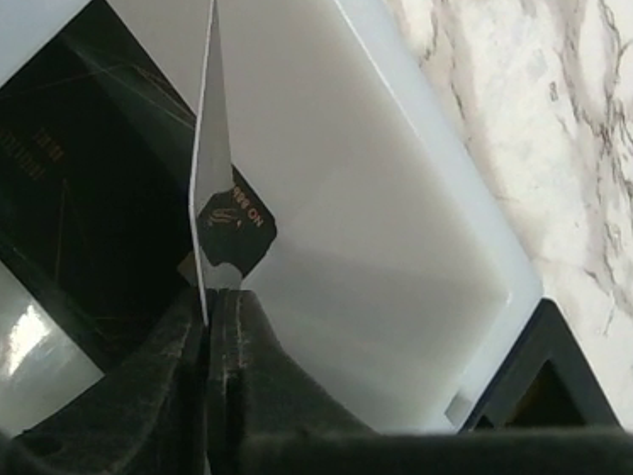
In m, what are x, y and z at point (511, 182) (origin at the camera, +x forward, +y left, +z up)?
(0.286, -0.073, 0.021)

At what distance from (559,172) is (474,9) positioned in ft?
0.27

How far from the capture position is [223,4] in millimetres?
140

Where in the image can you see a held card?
(211,163)

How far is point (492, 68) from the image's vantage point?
269 mm

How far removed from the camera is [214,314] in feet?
0.42

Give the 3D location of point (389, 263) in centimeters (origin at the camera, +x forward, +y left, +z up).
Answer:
(17.5, -1.7, -0.6)

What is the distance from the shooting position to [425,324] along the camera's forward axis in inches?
6.58

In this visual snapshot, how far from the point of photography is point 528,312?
0.542ft

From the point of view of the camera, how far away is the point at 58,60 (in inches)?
6.28

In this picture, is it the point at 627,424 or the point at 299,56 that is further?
the point at 627,424

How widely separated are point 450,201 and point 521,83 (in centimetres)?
15.2

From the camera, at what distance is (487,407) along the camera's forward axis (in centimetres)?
16.0

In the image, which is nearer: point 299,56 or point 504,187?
point 299,56

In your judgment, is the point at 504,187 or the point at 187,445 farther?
the point at 504,187

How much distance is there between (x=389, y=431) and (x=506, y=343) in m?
0.03

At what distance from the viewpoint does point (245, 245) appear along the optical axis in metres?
0.20

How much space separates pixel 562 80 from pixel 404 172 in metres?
0.18
